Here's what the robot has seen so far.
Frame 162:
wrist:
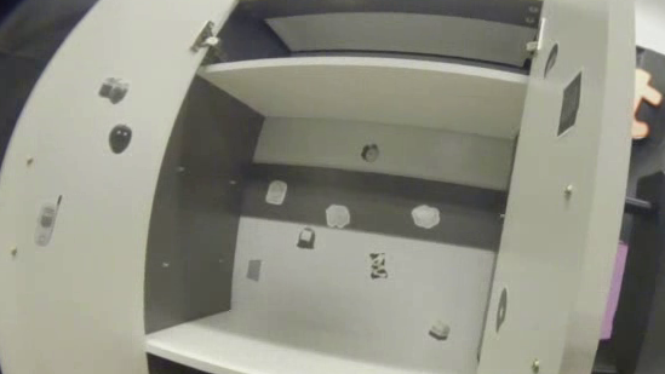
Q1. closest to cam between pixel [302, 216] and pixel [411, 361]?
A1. Looks like pixel [411, 361].

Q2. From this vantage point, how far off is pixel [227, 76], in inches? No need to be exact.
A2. Around 20 inches.

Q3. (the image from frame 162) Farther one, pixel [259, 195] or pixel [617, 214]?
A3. That's pixel [259, 195].

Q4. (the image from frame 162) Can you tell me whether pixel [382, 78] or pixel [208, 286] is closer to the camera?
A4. Pixel [382, 78], it seems.

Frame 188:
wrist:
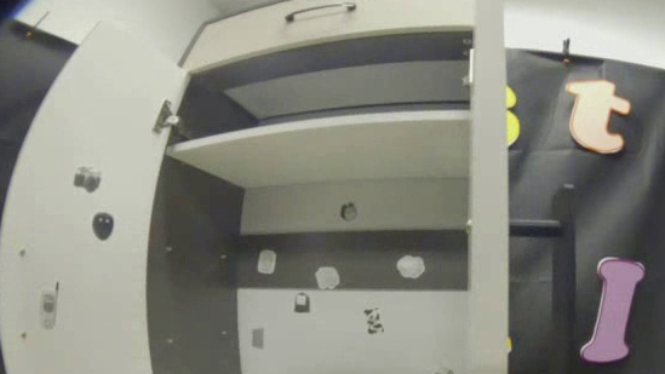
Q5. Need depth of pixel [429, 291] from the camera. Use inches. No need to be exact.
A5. It's 22 inches away.

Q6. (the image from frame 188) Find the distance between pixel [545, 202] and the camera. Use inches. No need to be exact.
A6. Looks like 31 inches.

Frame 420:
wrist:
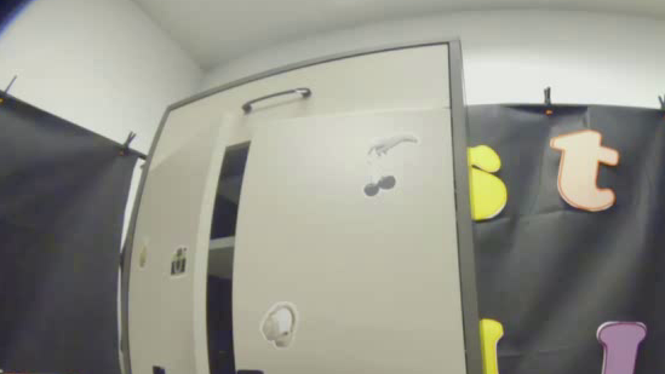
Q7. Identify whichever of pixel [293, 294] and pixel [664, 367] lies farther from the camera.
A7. Pixel [664, 367] is farther.

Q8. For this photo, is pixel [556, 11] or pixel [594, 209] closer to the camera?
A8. Pixel [594, 209] is closer.

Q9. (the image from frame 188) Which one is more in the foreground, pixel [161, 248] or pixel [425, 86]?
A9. That would be pixel [161, 248].

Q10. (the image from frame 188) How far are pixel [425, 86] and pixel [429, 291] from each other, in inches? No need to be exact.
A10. ~15 inches

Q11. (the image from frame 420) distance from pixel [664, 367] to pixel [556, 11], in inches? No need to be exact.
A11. Looks like 83 inches.

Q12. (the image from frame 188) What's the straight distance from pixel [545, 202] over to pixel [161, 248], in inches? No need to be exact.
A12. My estimate is 31 inches.

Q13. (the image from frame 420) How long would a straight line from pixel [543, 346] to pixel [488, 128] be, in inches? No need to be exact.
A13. About 26 inches apart.

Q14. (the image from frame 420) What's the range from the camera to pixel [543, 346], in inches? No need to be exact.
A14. 27 inches or so.

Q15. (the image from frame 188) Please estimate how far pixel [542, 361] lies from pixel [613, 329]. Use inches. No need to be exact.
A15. They're about 8 inches apart.

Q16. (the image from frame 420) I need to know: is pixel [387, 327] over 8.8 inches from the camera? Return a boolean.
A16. True

